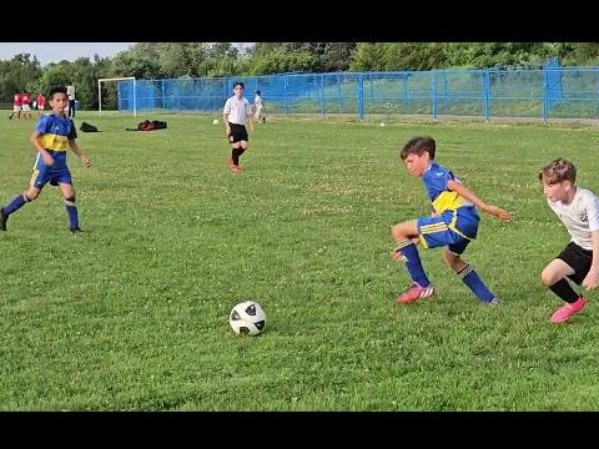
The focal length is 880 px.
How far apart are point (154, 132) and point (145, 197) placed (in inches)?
525

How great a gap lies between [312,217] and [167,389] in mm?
5580

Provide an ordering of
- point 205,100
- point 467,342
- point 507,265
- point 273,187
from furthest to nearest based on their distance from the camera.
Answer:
point 205,100 > point 273,187 > point 507,265 > point 467,342

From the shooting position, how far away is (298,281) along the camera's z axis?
720 cm

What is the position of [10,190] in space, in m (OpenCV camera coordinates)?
(-4.17, -0.50, 12.64)

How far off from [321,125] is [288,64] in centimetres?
223

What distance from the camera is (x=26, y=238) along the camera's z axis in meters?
9.06

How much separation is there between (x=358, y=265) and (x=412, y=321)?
1.77 meters

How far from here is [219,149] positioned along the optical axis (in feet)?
64.7

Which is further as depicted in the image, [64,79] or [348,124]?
[348,124]

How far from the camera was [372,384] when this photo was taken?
4.88 metres

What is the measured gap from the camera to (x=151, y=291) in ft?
22.6

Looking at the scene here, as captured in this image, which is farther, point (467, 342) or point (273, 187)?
point (273, 187)

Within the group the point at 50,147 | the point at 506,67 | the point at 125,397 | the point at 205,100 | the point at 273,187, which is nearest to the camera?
the point at 125,397

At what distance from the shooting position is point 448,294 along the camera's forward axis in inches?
266

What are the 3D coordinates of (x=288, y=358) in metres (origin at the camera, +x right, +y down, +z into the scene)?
(-0.06, 0.81, 5.32)

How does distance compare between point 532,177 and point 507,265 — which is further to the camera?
point 532,177

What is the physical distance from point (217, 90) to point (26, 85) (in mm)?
15216

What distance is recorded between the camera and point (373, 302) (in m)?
6.54

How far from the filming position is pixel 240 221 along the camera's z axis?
10086 mm

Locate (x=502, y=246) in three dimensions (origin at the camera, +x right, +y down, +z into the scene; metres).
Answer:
(1.95, 0.21, 8.57)

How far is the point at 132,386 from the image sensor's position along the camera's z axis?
4.82m

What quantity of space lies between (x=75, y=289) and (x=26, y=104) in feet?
47.1
